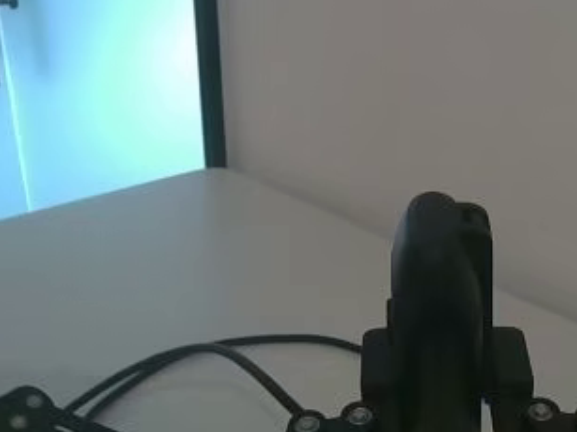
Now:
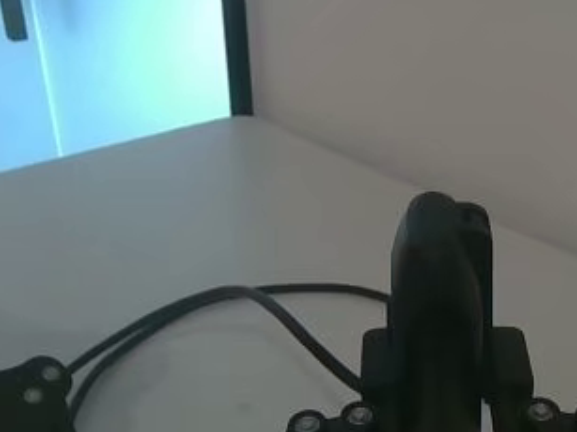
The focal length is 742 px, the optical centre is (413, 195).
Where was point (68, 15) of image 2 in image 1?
[41, 63]
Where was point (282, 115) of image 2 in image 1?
[256, 166]
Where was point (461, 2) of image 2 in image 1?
[424, 69]
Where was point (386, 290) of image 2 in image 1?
[352, 342]
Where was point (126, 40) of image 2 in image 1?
[99, 90]
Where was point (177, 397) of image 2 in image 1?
out of view
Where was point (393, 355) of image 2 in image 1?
on the gripper
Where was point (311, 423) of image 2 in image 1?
on the gripper
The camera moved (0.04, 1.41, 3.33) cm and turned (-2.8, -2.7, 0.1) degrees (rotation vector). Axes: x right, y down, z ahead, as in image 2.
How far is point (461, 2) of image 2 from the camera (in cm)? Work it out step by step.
In image 1: (424, 69)
Lens distortion: small
With the camera's turn undone = (424, 69) rotated by (2.8, 2.7, -0.1) degrees = (459, 31)
Parallax in y = 31 - 2 = 29 px
Pixels from centre = 31 - 195 = -164 px
Depth = (focal length * move down - pixels from centre * move ahead) / parallax = (742 * 1.41 - (-164) * 3.33) / 29 = (1046.22 - (-546.12)) / 29 = 1592.34 / 29 = 54.9 cm
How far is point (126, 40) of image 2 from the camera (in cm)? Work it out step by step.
In image 1: (99, 90)
Lens distortion: small
With the camera's turn undone = (99, 90) rotated by (2.8, 2.7, -0.1) degrees = (137, 56)
Parallax in y = 56 - 40 = 16 px
Pixels from centre = 56 - 195 = -139 px
Depth = (focal length * move down - pixels from centre * move ahead) / parallax = (742 * 1.41 - (-139) * 3.33) / 16 = (1046.22 - (-462.87)) / 16 = 1509.09 / 16 = 94.3 cm
